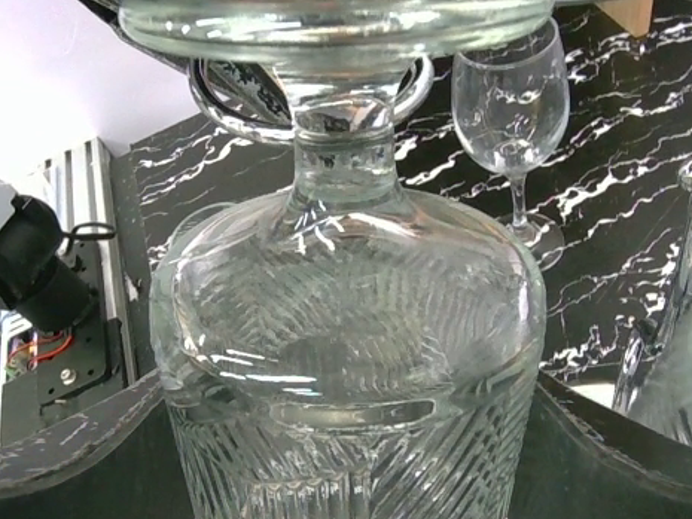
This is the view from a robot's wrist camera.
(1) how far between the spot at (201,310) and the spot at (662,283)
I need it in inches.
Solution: 17.4 inches.
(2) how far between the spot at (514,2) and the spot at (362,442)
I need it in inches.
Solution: 2.4 inches.
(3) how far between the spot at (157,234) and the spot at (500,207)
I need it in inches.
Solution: 14.5 inches.
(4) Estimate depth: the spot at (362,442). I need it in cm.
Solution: 7.9 centimetres.
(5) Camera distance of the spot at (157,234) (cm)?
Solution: 64.8 centimetres.
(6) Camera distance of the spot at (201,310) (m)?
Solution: 0.090 metres.
